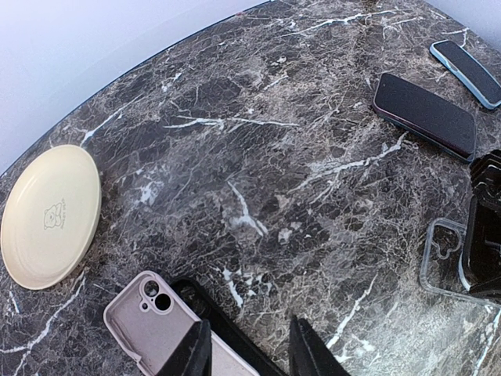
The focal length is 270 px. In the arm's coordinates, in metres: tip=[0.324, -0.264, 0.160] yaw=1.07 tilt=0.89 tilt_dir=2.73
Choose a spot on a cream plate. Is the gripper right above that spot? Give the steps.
Cream plate: at (52, 207)
Going straight down, the gripper lands at: (267, 320)
Gap right in the image ≈ -0.285 m
Gap up in the image ≈ 0.122 m
Image right, in the arm's axes = (cos(yaw), sin(yaw)) = (cos(1.07), sin(1.07)) = (0.480, 0.877)
Image up, in the arm's axes = (-sin(yaw), cos(yaw)) = (-0.877, 0.480)
Move = gap right * image right + gap up * image up = -0.285 * (0.480, 0.877) + 0.122 * (-0.877, 0.480) = (-0.244, -0.191) m
New position = tip + move = (0.324, -0.264) + (-0.244, -0.191) = (0.080, -0.455) m
Length of the move = sqrt((-0.244)^2 + (-0.191)^2) = 0.310 m
Lined up (within 0.02 m)? 0.310 >= 0.02, so no
